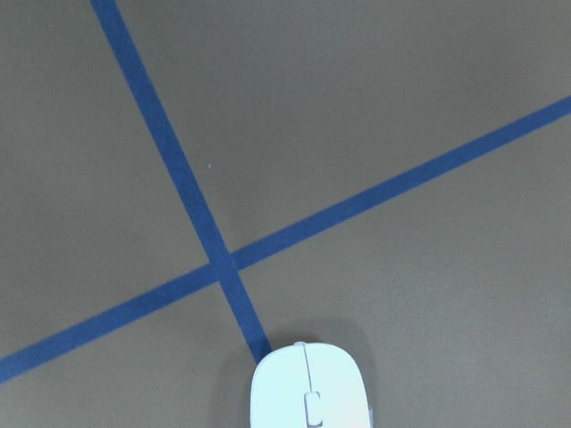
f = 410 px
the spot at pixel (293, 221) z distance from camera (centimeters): 21
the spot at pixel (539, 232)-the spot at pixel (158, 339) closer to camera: spot at pixel (158, 339)
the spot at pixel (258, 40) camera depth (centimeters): 20
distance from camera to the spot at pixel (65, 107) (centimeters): 18
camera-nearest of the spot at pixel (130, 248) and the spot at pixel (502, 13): spot at pixel (130, 248)
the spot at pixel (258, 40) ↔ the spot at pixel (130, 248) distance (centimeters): 12
